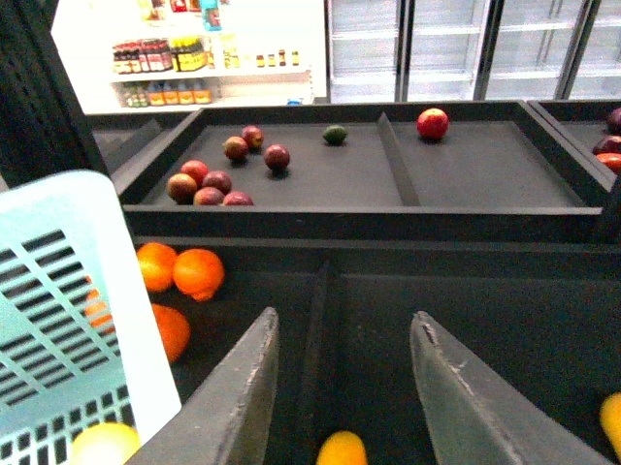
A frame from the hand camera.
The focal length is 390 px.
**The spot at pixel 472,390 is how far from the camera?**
approx. 71 millimeters

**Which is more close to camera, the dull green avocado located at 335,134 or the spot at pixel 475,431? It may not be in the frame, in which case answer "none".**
the spot at pixel 475,431

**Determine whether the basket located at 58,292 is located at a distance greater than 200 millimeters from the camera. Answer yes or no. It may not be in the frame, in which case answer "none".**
yes

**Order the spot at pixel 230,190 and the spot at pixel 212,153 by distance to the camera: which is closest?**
the spot at pixel 230,190

